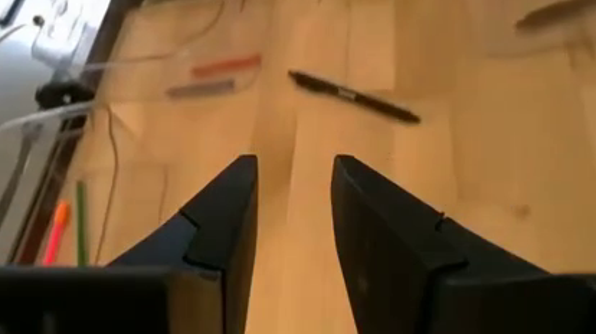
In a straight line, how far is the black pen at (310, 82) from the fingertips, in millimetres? 366 millimetres
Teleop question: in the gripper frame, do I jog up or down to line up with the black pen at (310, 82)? down
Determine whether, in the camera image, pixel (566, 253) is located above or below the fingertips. below
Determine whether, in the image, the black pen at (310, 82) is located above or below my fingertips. above
